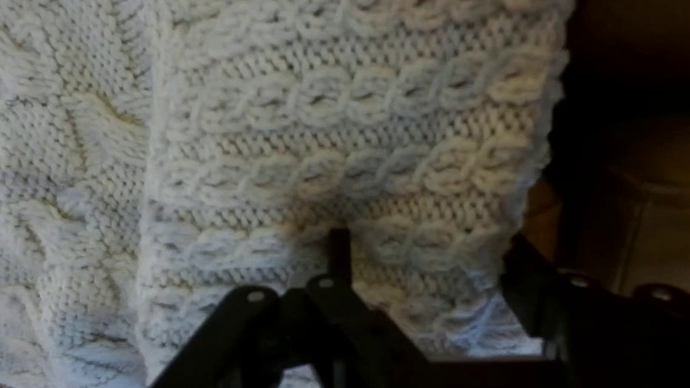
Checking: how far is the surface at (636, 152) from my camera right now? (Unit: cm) 17.5 centimeters
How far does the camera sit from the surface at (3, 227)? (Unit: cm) 18.5 centimeters
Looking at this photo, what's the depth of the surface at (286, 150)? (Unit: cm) 15.0 centimeters
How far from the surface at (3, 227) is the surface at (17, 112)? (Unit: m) 0.049 meters
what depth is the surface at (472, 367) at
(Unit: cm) 9.3 centimeters
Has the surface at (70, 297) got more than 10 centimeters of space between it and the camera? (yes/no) yes
